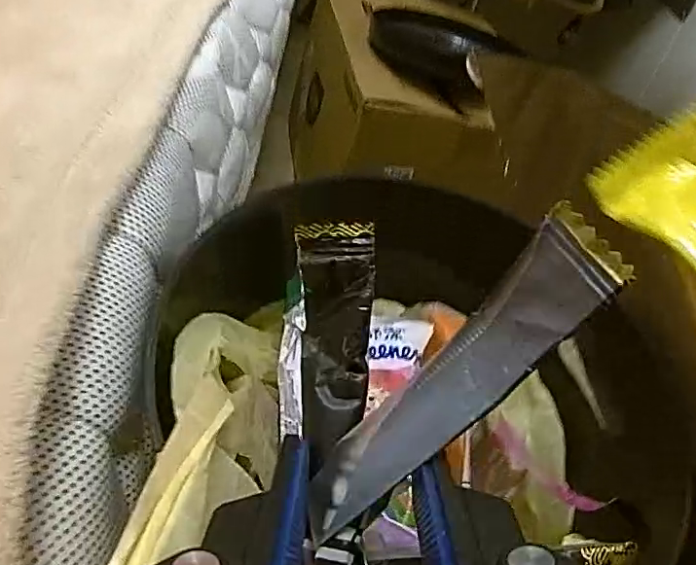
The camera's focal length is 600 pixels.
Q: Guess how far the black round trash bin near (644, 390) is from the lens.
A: 23.6 centimetres.
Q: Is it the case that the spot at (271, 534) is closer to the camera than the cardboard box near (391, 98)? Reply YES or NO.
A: YES.
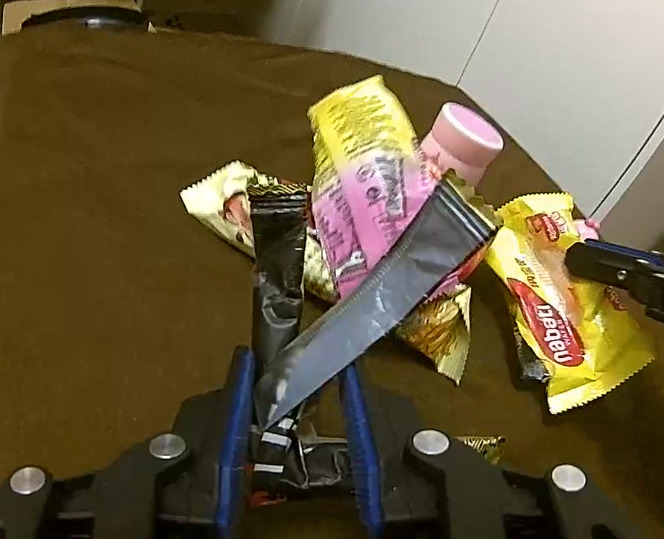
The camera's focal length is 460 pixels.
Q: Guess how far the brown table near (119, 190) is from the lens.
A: 21.3 centimetres.
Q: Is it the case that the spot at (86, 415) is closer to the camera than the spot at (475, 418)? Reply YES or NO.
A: YES.
